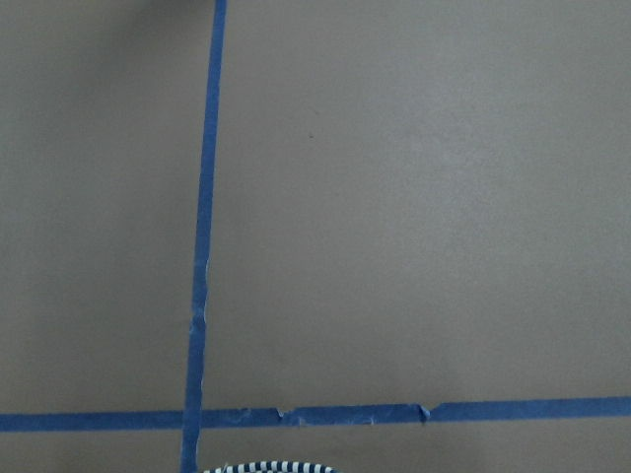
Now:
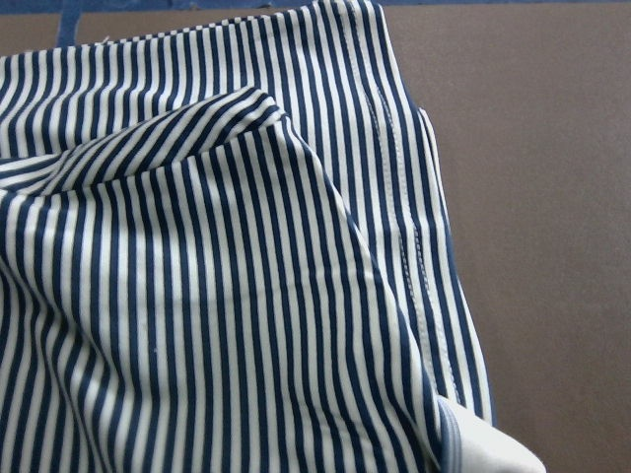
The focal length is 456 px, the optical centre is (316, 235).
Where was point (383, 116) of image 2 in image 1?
out of view
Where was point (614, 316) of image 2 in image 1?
out of view
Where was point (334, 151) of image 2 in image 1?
out of view
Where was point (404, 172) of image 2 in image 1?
out of view
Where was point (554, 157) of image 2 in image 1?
out of view
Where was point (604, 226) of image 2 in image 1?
out of view
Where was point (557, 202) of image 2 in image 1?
out of view
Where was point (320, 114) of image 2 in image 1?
out of view
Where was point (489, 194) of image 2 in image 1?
out of view
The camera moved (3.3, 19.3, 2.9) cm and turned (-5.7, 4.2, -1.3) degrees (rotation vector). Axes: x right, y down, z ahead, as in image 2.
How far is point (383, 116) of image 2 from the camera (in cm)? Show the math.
In image 1: out of view, so can't triangulate
Estimated depth ~ 20.2 cm
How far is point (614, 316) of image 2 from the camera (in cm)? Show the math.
In image 1: out of view, so can't triangulate
Estimated depth ~ 18.4 cm
